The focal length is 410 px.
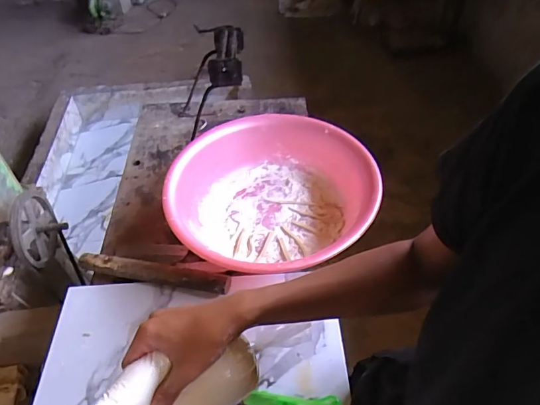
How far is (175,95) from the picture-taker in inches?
104.33

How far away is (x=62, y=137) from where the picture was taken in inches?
89.76

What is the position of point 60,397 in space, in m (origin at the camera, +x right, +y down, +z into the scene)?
(-0.333, 0.310, 0.661)

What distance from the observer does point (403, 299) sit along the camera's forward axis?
461 millimetres

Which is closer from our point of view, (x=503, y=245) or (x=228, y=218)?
(x=503, y=245)

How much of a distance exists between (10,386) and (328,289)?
95.9 cm

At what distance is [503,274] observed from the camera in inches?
10.89

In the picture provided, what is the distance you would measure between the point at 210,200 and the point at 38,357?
0.61 metres

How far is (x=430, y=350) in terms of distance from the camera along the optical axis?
1.256 feet

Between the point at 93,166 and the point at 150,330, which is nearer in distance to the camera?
the point at 150,330

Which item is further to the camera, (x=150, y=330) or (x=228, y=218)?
(x=228, y=218)

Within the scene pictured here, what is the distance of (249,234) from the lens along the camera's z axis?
34.41 inches

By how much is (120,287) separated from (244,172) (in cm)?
38.1

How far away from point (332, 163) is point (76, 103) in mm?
2035

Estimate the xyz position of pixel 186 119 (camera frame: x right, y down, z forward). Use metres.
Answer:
(-0.239, -0.236, 1.183)

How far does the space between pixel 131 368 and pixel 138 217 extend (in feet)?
1.81

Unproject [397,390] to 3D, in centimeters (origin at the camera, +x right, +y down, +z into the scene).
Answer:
(15.6, 23.1, 51.0)

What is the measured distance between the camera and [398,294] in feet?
1.49

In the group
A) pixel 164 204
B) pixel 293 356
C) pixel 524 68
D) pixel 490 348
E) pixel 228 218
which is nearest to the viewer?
pixel 490 348

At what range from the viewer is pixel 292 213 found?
903mm

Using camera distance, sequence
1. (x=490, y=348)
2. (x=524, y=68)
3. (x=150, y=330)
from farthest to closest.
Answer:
(x=524, y=68) → (x=150, y=330) → (x=490, y=348)

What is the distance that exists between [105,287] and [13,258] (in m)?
0.44

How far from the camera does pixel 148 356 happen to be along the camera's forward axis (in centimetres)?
41.5
